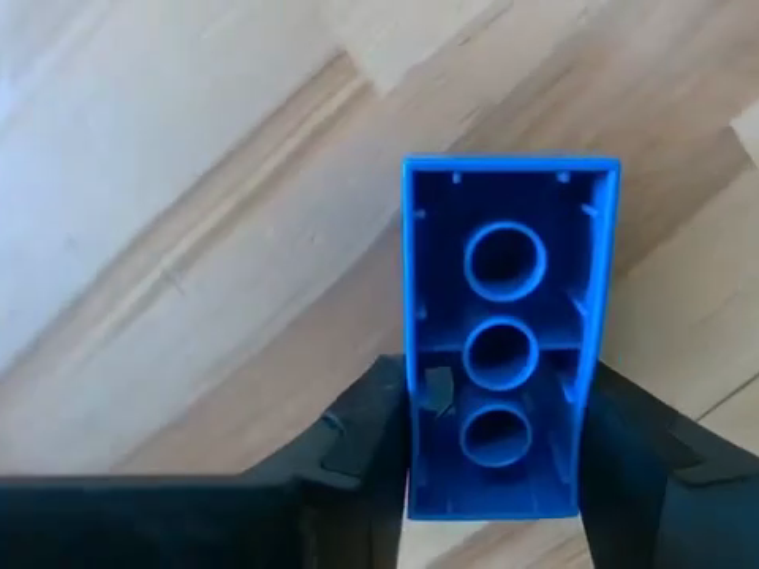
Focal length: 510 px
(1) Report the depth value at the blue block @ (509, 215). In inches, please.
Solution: 3.0 in
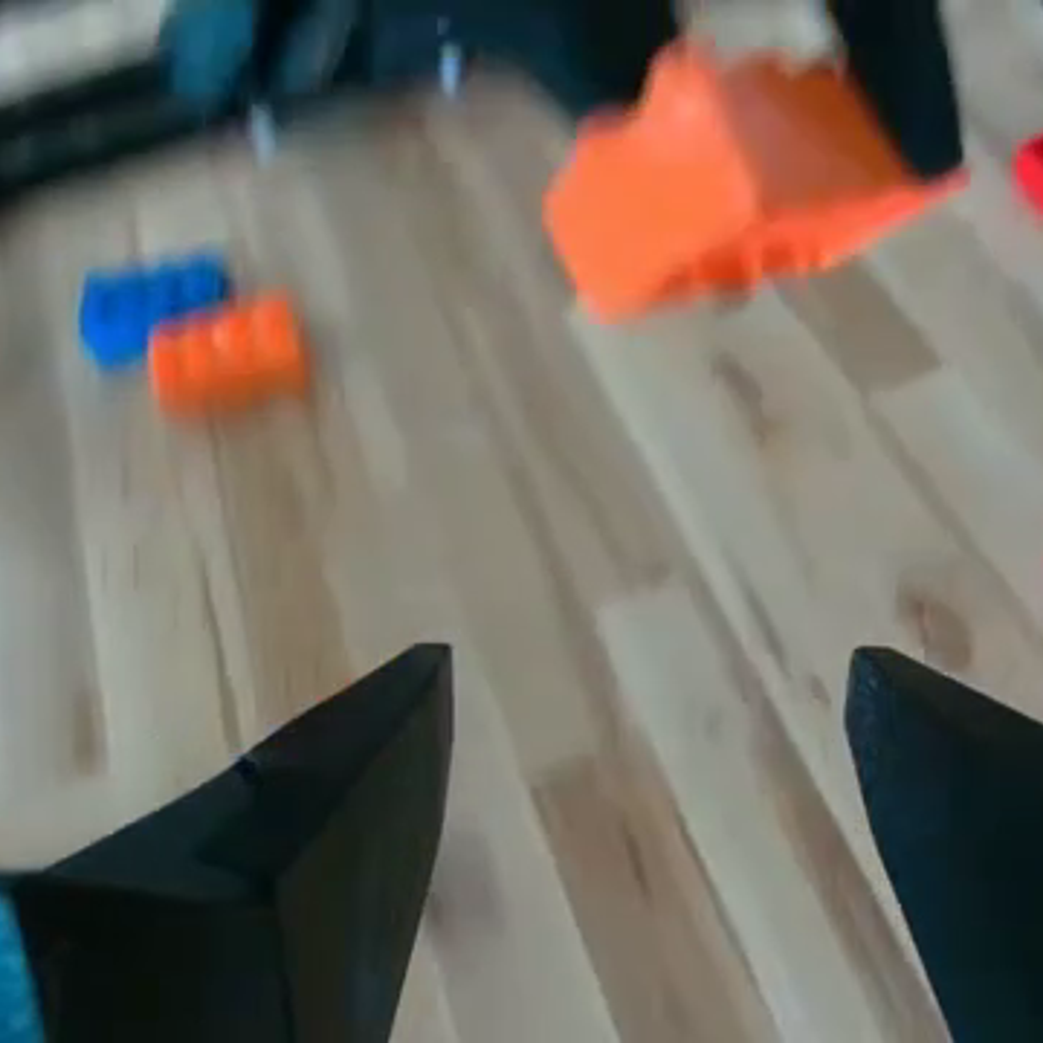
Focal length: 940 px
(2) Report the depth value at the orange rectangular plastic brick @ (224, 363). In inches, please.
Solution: 15.4 in
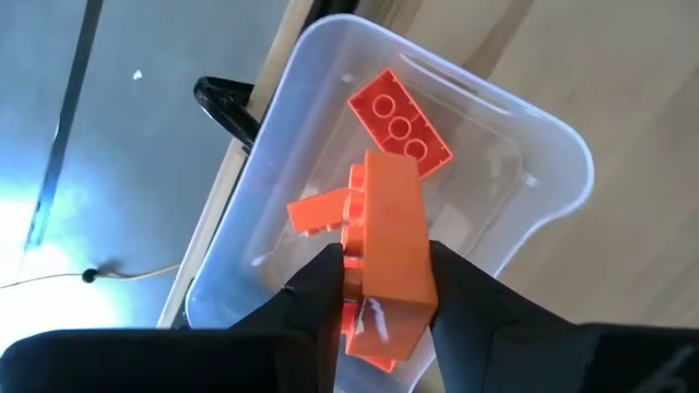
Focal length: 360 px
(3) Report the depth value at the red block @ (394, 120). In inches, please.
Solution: 8.2 in
